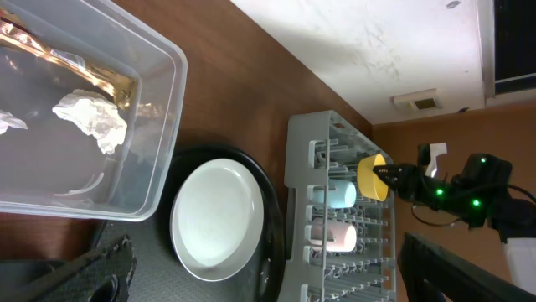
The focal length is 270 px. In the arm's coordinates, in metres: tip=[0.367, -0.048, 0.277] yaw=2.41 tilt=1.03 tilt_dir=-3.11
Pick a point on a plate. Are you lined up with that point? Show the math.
Plate: pixel (219, 210)
Where the gripper would land if it went straight down: (80, 218)
Gap right in the image ≈ 0.223 m
Gap up in the image ≈ 0.000 m
Image right, in the arm's axes = (cos(yaw), sin(yaw)) = (cos(2.41), sin(2.41)) = (-0.744, 0.668)
Image up, in the arm's axes = (-sin(yaw), cos(yaw)) = (-0.668, -0.744)
Move = gap right × image right + gap up × image up = 0.223 × (-0.744, 0.668) + 0.000 × (-0.668, -0.744) = (-0.166, 0.149) m
Goal = tip + move = (0.367, -0.048) + (-0.166, 0.149) = (0.201, 0.101) m
Length of the move = √((-0.166)² + 0.149²) = 0.223 m
Lined up (within 0.02 m)? 0.223 ≥ 0.02, so no
